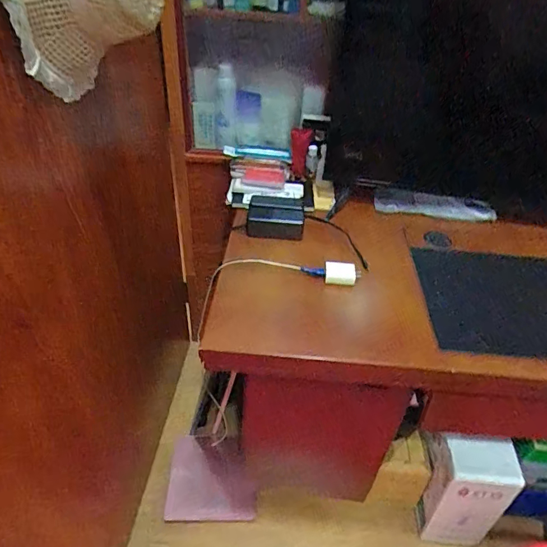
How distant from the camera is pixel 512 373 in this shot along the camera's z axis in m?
0.70

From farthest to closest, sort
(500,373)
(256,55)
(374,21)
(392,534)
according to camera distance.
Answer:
(392,534) → (256,55) → (374,21) → (500,373)

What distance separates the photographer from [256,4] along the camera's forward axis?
2.955ft

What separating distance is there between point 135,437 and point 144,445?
0.237 feet

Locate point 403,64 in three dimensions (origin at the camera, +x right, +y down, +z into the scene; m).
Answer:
(0.292, -0.467, 0.971)

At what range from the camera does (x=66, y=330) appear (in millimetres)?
753

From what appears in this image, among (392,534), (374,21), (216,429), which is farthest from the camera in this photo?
(216,429)

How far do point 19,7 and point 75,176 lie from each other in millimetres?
342

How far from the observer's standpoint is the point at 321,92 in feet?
3.65

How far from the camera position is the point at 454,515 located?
1.03 m

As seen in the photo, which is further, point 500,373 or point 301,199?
point 301,199

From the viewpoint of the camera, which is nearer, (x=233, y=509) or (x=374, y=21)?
(x=374, y=21)

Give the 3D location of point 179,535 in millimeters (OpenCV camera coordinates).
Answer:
(-250, 697, 1154)

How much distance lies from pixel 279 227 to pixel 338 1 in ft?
1.54

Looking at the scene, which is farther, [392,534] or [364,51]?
[392,534]

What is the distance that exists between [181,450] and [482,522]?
83.4 centimetres

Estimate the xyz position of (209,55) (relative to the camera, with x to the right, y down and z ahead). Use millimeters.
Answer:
(-153, -520, 1038)

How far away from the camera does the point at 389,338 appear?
1.09 meters

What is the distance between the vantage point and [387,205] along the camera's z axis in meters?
1.06

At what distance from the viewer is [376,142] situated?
3.449 ft

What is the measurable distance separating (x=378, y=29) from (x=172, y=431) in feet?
4.61

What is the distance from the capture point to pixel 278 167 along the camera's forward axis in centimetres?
111.1

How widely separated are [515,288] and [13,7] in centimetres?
104.9
